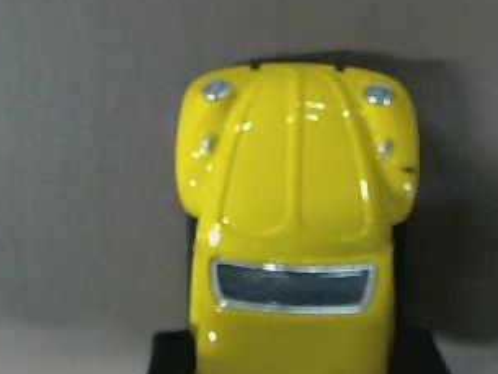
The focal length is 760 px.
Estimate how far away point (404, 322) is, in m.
0.173
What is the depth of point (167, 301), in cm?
17.6
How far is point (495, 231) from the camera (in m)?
0.170
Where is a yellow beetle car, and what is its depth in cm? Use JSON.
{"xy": [296, 152], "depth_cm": 14.3}
